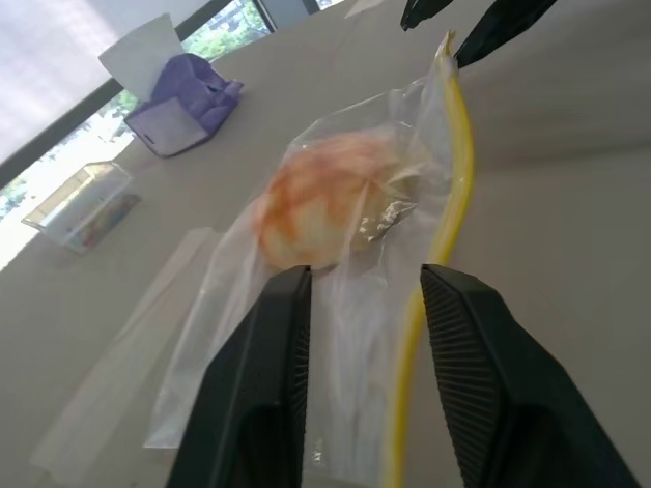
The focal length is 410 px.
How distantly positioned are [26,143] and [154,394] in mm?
710

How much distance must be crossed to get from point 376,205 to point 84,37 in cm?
83.3

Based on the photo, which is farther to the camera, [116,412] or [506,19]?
[116,412]

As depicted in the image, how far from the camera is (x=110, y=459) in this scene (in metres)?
0.198

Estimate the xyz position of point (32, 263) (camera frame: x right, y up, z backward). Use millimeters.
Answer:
(-344, -23, -481)

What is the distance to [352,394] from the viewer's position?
0.152 meters

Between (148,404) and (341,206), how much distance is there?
0.467 feet

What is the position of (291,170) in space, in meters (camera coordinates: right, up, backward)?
(-0.018, 0.040, -0.227)

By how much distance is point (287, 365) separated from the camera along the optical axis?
0.064 meters

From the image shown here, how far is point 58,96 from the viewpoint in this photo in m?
0.749

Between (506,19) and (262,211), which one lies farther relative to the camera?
(262,211)

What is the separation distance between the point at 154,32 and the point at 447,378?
532 millimetres

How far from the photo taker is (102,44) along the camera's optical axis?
0.800 metres

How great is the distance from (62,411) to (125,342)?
0.169 ft

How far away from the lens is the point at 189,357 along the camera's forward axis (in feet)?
0.725

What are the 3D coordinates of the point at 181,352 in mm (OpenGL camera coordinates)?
(-80, -61, -227)

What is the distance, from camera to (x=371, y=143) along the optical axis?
228mm

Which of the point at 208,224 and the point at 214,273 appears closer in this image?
the point at 214,273

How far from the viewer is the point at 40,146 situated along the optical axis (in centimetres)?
72.8

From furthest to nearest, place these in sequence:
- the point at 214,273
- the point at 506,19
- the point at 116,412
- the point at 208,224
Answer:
the point at 208,224, the point at 214,273, the point at 116,412, the point at 506,19

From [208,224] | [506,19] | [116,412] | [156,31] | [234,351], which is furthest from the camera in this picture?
[156,31]

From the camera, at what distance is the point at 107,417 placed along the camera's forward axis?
22.2cm

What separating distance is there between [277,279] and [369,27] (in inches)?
18.44
